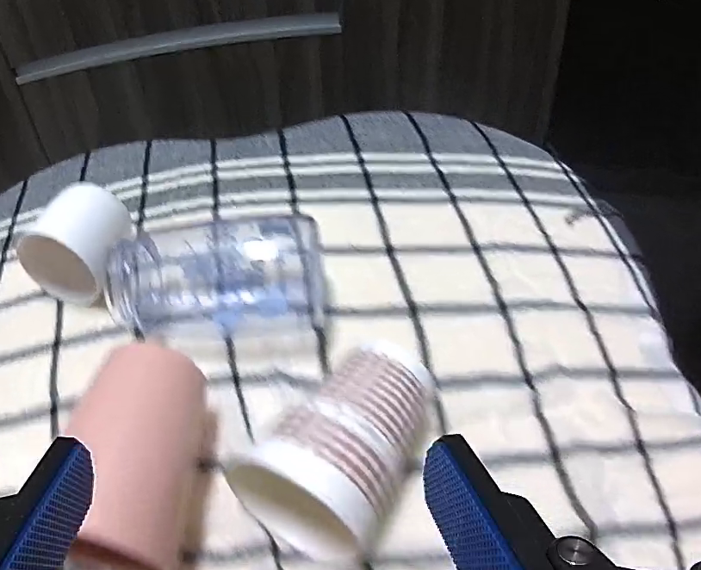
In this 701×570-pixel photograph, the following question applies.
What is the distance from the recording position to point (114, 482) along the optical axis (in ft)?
0.63

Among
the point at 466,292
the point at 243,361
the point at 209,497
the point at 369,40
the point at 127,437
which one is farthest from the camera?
the point at 369,40

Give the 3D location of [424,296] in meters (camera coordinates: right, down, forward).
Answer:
(0.049, 0.007, 0.346)

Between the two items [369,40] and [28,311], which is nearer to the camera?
[28,311]

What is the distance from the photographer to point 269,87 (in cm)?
90.1

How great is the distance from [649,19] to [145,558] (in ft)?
2.64

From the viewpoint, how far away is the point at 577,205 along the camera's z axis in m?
0.41

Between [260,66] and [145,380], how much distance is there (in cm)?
76.6

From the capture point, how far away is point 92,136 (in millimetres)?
909

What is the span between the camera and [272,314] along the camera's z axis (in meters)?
0.31

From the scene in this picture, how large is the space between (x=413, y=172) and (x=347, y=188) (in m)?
0.06

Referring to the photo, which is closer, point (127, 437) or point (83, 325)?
point (127, 437)

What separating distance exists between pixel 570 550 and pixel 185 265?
25.1 centimetres

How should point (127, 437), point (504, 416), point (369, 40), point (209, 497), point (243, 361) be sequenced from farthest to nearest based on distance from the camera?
1. point (369, 40)
2. point (243, 361)
3. point (504, 416)
4. point (209, 497)
5. point (127, 437)

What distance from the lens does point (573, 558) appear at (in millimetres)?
76

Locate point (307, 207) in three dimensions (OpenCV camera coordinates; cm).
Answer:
(-3.2, -5.9, 40.4)

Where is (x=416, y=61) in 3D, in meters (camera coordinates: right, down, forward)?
(0.130, -0.401, 0.897)

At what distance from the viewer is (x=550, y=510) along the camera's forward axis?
250 mm

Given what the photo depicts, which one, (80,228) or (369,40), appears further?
(369,40)

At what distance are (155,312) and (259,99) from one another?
2.352 feet

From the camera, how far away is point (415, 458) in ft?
0.89

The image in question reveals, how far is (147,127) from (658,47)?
0.88 metres

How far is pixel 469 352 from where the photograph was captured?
31.8cm
